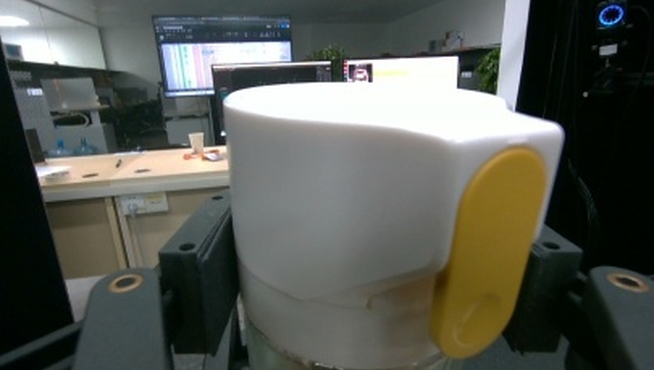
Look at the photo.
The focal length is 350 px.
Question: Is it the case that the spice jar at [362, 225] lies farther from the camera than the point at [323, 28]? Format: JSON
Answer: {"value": false}

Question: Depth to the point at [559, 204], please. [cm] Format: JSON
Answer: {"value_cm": 119.1}

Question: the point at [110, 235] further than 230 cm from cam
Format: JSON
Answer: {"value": false}

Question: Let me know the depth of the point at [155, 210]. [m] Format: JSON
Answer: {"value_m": 1.381}

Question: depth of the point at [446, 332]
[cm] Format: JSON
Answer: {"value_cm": 6.1}

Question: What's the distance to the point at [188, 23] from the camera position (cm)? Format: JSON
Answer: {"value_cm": 355.6}

